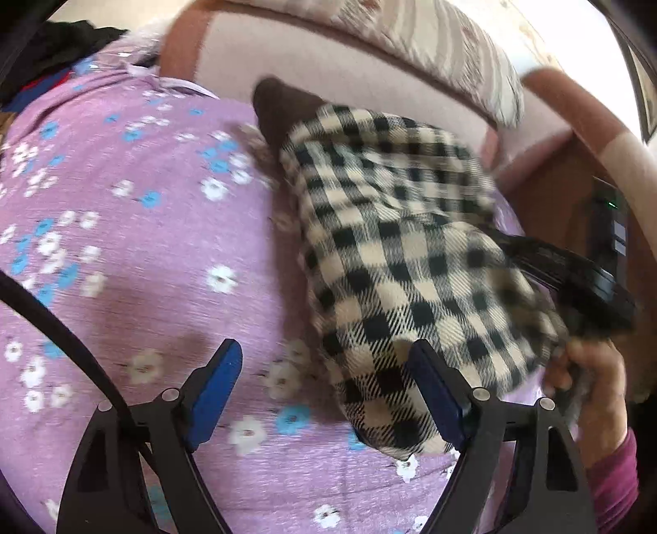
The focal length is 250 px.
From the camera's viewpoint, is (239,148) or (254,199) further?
(239,148)

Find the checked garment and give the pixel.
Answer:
[393,263]

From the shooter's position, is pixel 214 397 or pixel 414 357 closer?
pixel 214 397

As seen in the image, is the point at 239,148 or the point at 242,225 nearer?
the point at 242,225

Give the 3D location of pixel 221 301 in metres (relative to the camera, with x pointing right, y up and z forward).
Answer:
(-0.075, -0.019, 0.170)

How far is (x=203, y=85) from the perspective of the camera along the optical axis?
30.9 cm

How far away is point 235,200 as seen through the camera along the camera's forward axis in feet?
0.718

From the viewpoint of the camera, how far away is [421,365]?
0.095 metres

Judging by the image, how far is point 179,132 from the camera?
0.237 m

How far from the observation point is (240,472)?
0.380ft

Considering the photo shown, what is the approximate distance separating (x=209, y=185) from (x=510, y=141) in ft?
2.458

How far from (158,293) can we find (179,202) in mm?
89

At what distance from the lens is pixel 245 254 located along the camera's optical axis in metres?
0.197

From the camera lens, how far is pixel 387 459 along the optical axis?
153 mm

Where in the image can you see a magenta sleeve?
[612, 484]

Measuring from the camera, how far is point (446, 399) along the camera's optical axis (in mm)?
70

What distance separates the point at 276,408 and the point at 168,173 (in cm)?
23.3

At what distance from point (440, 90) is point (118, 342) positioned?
0.614 m

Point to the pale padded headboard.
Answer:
(328,69)

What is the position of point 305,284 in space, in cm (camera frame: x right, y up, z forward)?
(-1.7, -0.8, 20.5)
